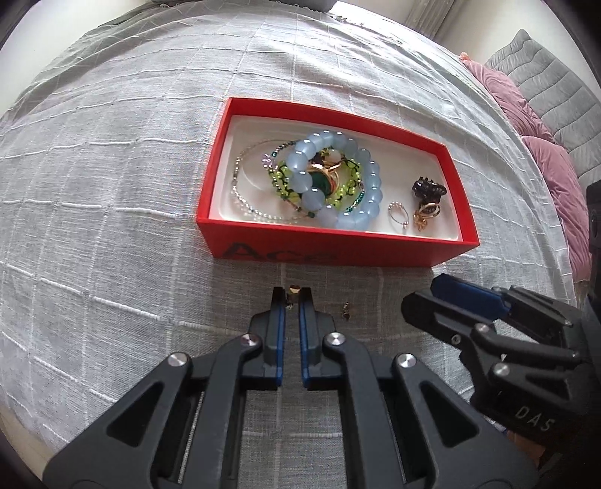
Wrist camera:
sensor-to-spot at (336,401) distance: 0.124 metres.
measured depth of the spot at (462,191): 0.140 metres.
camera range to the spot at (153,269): 0.134 metres.
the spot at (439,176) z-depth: 0.158 metres.
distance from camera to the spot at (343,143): 0.142 metres.
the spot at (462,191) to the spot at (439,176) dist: 0.026 metres.
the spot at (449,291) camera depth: 0.119 metres.
